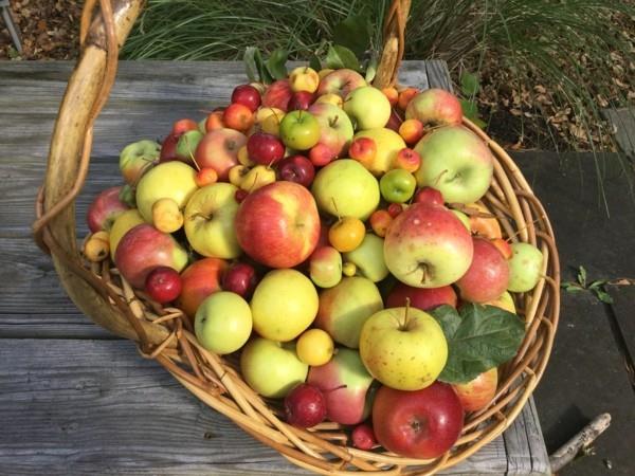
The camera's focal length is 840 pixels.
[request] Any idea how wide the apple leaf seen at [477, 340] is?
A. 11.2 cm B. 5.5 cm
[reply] B. 5.5 cm
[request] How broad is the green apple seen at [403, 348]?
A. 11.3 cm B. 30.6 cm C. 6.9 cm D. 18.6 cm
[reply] C. 6.9 cm
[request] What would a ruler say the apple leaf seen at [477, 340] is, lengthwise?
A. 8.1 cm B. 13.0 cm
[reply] A. 8.1 cm
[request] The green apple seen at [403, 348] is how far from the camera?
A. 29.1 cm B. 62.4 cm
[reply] B. 62.4 cm
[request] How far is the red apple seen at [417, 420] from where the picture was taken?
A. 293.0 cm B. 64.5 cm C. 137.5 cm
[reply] B. 64.5 cm
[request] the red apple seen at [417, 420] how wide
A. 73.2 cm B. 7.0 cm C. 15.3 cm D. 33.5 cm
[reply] B. 7.0 cm
